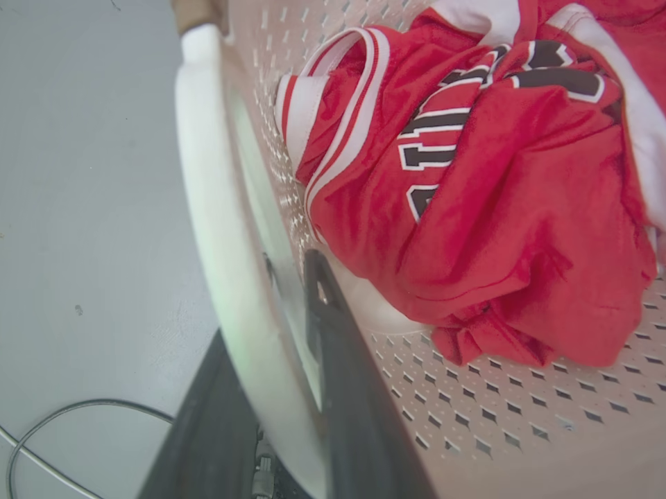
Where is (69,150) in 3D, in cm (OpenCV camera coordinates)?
(-35.6, -13.5, 41.5)

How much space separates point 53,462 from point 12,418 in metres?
0.087

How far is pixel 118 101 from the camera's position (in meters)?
0.421

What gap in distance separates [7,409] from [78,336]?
160 mm

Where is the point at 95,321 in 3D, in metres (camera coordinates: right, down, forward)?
(-0.325, 0.100, 0.435)

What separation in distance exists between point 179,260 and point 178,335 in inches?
4.09

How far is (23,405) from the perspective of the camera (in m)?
0.433

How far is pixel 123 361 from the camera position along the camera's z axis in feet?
1.457

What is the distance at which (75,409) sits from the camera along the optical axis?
443 millimetres

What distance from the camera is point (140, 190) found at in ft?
1.415

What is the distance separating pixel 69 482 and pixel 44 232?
1.205 ft

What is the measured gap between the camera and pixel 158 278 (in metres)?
0.441

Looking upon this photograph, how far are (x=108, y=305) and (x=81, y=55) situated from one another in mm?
342

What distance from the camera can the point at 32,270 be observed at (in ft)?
1.377

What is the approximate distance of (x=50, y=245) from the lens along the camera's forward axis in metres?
0.421

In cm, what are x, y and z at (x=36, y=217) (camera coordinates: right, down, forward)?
(-40.4, -4.3, 41.6)

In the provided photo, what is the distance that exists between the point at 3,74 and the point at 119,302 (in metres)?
0.353

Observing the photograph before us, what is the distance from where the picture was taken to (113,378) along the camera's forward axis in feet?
1.458
